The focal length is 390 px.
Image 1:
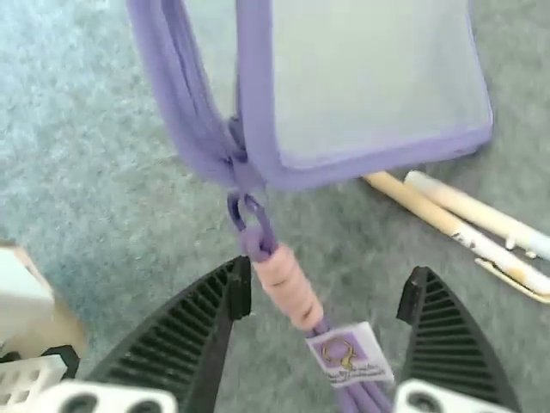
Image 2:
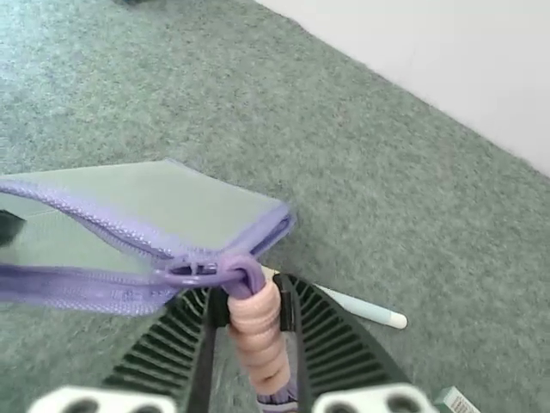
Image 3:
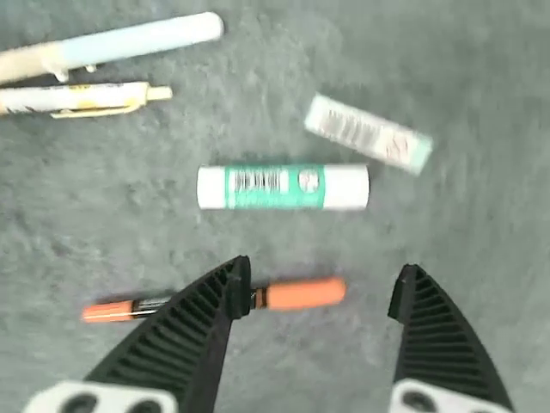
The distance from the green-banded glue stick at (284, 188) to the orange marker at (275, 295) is 59 mm.
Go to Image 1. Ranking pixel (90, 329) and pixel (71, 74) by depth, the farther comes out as pixel (71, 74).
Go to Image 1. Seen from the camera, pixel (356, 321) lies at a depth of 208 mm.
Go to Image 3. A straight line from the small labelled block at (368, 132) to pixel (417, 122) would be 32 mm long.
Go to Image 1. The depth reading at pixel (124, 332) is 207 mm.
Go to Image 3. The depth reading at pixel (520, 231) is 213 mm.
